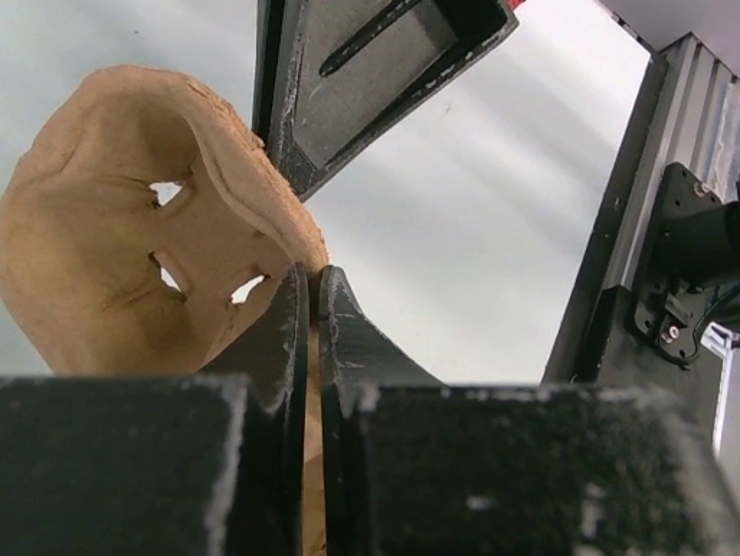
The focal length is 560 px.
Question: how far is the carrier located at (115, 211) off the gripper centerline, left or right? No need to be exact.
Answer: Left by 7 centimetres

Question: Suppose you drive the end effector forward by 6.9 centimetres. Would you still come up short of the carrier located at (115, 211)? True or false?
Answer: False

